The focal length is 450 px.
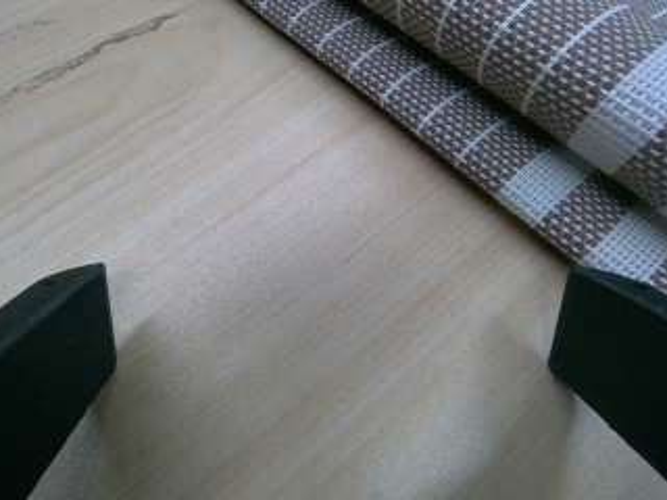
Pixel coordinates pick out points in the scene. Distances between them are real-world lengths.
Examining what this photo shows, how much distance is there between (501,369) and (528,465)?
0.02 m

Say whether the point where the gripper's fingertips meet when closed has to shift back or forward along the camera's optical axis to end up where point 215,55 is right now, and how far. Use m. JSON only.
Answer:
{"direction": "forward", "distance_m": 0.022}

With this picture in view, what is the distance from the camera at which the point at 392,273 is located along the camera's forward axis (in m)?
0.11

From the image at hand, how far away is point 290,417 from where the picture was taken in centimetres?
9.2

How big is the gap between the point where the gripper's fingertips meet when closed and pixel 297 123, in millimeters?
45

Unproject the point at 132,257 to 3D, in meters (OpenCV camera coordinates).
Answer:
(-0.048, 0.002, 0.104)

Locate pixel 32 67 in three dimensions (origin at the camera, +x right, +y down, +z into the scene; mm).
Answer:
(-91, -56, 129)

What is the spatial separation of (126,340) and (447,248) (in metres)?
0.08

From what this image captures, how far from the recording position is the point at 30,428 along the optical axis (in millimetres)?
58

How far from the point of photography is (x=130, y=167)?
0.12 meters

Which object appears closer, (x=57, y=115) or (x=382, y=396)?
(x=382, y=396)

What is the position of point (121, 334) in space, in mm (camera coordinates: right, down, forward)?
(-47, 19, 96)

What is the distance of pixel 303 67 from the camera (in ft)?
0.45

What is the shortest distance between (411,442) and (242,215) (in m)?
0.06

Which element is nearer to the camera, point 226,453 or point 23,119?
point 226,453

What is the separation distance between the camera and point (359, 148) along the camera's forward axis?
124 mm

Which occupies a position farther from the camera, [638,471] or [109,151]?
[109,151]

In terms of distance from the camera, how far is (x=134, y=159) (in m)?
0.12

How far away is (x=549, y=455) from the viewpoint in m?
0.09

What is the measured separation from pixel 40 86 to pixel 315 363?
0.11 m

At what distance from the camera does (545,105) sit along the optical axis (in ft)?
0.33

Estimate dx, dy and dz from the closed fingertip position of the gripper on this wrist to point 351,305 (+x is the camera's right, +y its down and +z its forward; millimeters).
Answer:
(5, 5, -10)

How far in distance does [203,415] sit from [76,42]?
122 millimetres

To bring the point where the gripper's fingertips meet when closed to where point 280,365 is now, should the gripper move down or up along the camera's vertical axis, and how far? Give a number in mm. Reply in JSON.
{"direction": "down", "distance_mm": 17}

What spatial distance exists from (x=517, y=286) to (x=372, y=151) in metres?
0.05
